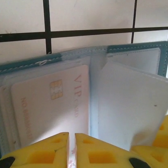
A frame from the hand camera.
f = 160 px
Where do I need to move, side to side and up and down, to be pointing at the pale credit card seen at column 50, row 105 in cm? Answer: Left 1.3 cm, then up 1.6 cm.
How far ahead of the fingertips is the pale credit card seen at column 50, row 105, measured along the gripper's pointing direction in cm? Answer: 1.3 cm.
